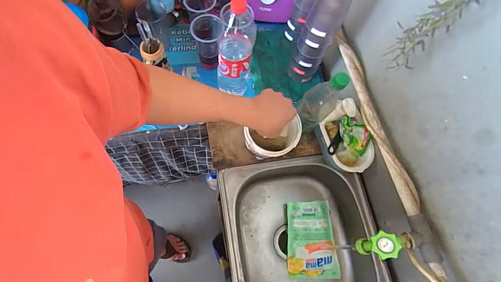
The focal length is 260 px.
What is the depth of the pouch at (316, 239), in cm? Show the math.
Endpoints: (314, 200), (314, 278)
Physical size ≈ 23.9 cm
Size in pixels = 278 − 200 = 78 px
Depth = focal length × physical size ÷ size in pixels = 260 × 23.9 ÷ 78 = 79.7 cm
